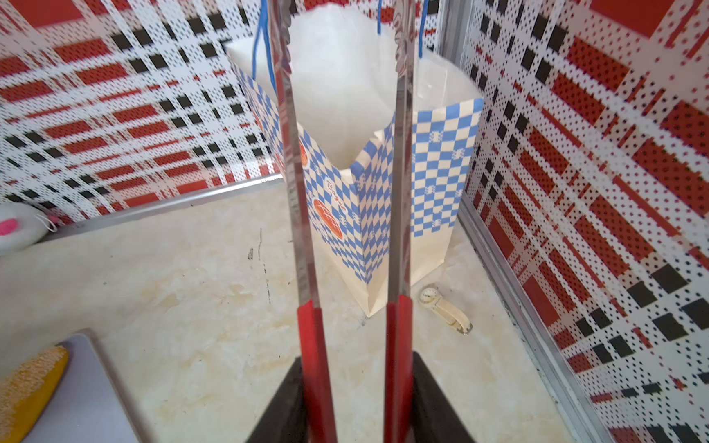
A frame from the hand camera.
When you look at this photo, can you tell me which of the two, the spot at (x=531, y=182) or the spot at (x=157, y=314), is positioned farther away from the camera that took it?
spot at (x=157, y=314)
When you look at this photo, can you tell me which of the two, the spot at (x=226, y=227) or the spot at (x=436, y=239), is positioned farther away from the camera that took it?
spot at (x=226, y=227)
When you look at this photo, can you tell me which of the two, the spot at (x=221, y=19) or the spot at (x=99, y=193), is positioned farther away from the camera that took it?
spot at (x=99, y=193)
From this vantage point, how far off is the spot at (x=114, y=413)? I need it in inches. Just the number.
14.6
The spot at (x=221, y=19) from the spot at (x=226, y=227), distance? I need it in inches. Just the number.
12.6
